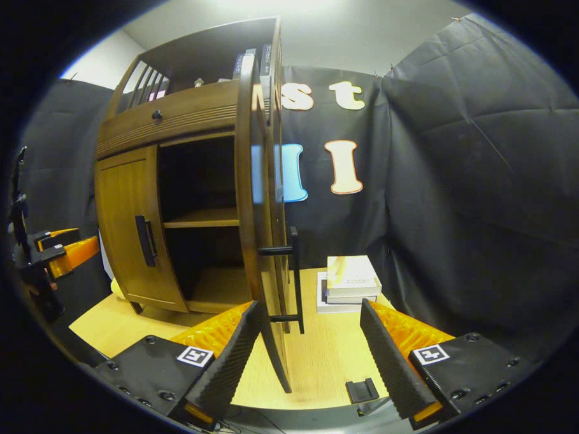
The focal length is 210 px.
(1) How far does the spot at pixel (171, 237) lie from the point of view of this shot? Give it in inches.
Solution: 19.3 inches.
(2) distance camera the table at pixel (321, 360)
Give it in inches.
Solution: 16.0 inches.
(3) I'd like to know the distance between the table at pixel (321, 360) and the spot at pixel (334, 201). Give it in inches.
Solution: 33.5 inches.
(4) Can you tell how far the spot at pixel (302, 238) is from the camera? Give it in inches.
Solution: 42.0 inches.
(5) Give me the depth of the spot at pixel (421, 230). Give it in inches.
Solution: 31.9 inches.
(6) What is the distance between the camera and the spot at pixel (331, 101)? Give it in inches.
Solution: 39.9 inches.
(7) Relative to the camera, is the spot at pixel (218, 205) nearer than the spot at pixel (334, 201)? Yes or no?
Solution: Yes.
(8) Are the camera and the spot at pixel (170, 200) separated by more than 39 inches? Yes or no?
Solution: No.
